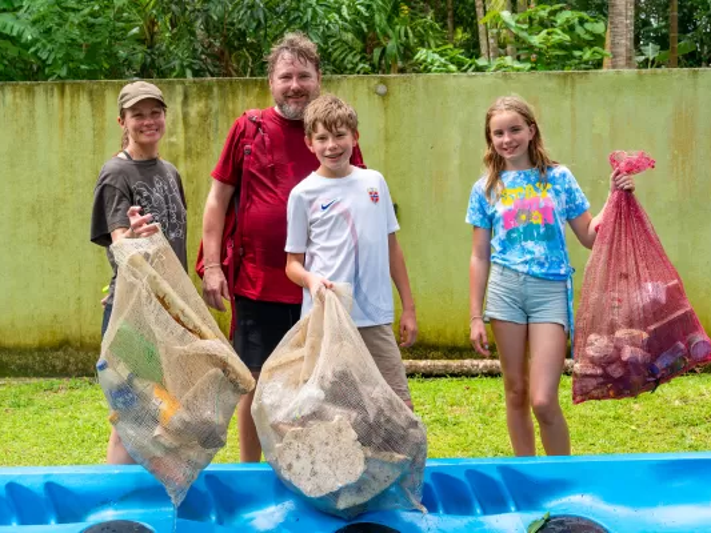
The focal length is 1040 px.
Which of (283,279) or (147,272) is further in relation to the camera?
(283,279)

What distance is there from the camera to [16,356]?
21.6ft

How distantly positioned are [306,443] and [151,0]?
550 cm

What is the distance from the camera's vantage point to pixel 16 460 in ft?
16.0

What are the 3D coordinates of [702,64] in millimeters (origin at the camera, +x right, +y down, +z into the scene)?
(3992, -2326, 11964)

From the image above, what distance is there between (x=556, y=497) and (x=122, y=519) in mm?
1372

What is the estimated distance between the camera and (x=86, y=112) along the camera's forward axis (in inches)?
255

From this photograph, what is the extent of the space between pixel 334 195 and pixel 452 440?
1.93 meters

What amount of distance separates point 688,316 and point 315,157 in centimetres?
146

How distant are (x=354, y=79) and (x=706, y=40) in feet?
20.6

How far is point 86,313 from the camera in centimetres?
656

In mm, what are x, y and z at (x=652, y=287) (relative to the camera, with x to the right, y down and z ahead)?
(1049, 73, 3667)

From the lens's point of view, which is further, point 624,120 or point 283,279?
point 624,120

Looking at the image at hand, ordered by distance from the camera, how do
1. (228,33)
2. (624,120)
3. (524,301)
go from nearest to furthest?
(524,301) → (624,120) → (228,33)

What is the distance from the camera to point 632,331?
3642 mm

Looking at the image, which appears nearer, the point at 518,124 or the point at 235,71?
the point at 518,124

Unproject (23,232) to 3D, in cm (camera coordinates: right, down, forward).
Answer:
(-207, -21, 651)

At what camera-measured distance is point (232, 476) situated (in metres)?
3.35

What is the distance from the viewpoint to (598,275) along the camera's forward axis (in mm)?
3691

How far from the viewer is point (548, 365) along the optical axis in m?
3.61

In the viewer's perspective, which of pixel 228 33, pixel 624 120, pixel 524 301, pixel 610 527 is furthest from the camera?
pixel 228 33

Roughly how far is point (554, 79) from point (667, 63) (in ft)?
19.3

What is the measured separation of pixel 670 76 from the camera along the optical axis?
6.26m
